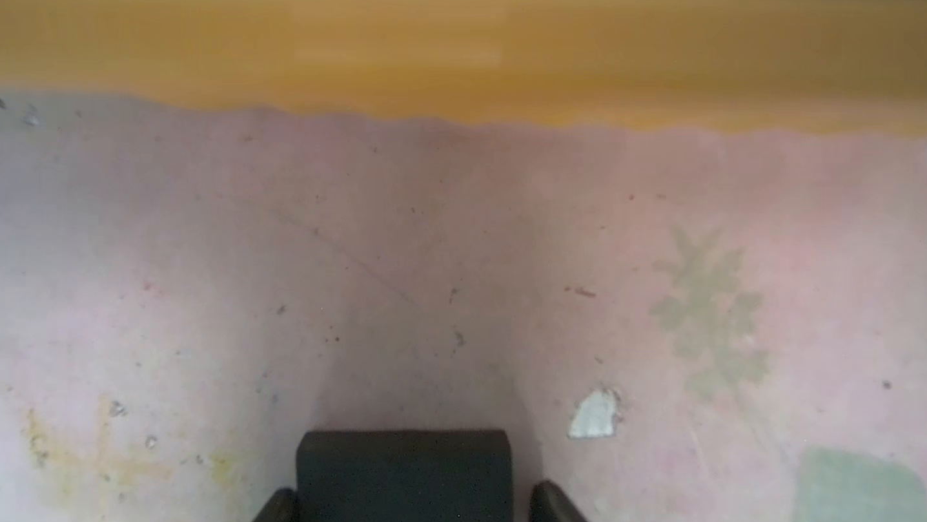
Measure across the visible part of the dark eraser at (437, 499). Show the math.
True span: about 4.3 cm
Opposite edges: (299, 499), (512, 499)
Span in the image = 512 - 299 = 213 px
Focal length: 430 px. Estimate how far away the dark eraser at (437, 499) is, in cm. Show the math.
Distance = focal length * true span / span in the image = 430 * 4.3 / 213 = 8.7 cm
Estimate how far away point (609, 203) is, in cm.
8.9
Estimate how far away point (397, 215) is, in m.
0.091
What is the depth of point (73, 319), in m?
0.098
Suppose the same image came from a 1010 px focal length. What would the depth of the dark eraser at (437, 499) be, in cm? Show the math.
Distance = focal length * true span / span in the image = 1010 * 4.3 / 213 = 20.4 cm
